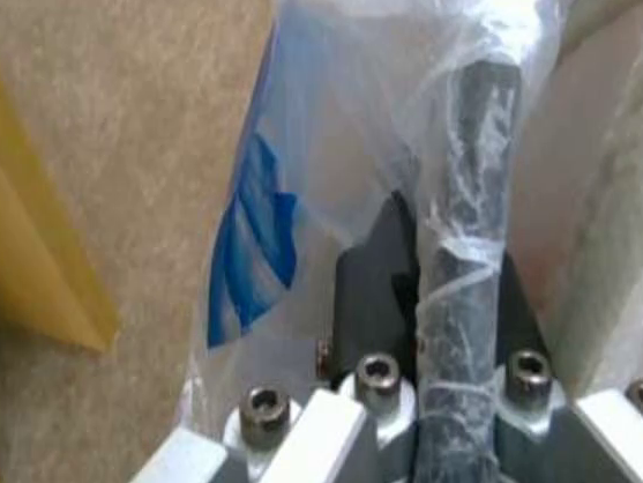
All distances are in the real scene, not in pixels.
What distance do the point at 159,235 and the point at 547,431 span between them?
0.463 meters

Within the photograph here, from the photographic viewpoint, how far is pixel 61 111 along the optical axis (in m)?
0.573

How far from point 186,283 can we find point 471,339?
0.429 m

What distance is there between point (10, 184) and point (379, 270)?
0.929 feet

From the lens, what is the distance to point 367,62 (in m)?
0.113

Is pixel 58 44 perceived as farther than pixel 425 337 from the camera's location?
Yes

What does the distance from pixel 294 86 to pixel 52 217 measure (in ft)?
0.958

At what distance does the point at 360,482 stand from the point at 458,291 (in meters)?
0.028

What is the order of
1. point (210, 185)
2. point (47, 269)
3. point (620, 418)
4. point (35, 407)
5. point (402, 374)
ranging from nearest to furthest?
point (620, 418)
point (402, 374)
point (47, 269)
point (35, 407)
point (210, 185)

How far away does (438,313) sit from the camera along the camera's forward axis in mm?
95

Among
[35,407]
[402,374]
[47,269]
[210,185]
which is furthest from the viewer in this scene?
[210,185]

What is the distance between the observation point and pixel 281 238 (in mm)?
136

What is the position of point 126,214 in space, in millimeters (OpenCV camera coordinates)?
(-174, -19, 524)

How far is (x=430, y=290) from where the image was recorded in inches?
3.83

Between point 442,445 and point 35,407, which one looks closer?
point 442,445

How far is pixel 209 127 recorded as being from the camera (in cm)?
56.4

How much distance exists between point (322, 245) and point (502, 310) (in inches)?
1.72

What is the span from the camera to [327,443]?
0.083m

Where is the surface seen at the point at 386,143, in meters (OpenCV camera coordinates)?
(0.014, -0.015, 0.118)

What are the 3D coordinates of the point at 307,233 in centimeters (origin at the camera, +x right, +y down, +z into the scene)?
(-0.3, -0.1, 13.4)

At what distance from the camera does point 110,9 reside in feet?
2.060

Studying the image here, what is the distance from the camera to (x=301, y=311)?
0.140 metres

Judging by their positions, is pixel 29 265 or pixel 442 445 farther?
pixel 29 265
